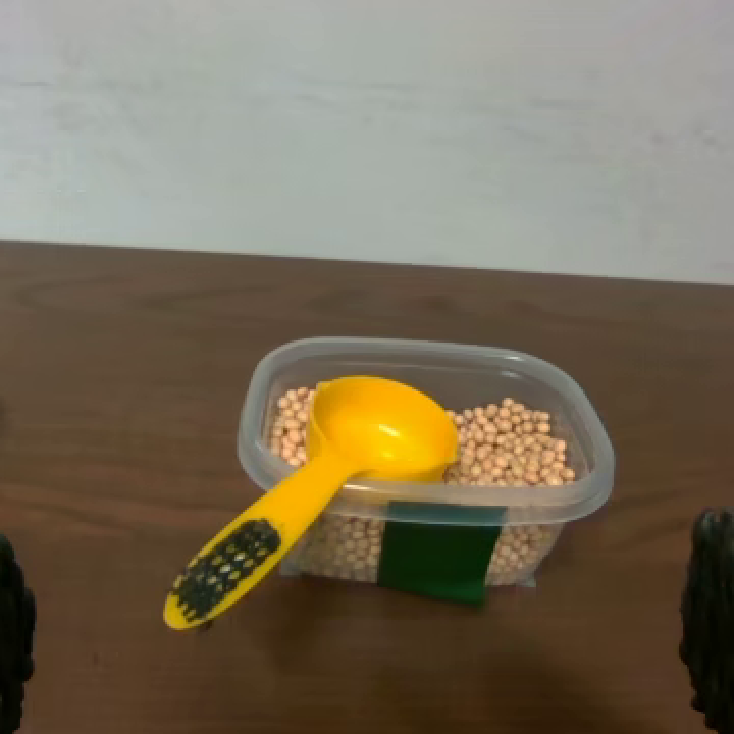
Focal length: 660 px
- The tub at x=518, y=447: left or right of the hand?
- Right
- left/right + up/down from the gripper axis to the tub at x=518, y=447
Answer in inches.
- Right: 3.3 in and down: 3.8 in
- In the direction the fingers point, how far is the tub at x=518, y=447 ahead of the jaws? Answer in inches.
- 7.9 in
